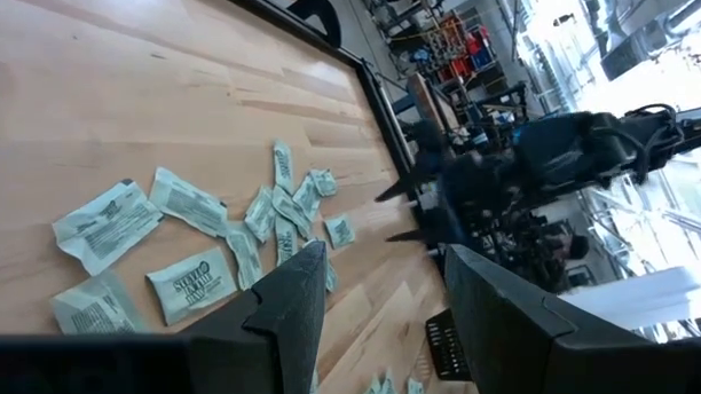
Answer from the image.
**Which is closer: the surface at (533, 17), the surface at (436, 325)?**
surface at (436, 325)

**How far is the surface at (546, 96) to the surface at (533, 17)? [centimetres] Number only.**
90.1

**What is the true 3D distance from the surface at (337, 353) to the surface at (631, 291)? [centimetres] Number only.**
350.3

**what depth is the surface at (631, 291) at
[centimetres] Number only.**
292.7

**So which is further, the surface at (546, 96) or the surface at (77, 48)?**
surface at (546, 96)

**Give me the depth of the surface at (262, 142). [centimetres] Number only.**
38.0

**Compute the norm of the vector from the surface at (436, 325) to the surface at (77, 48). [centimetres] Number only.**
54.3

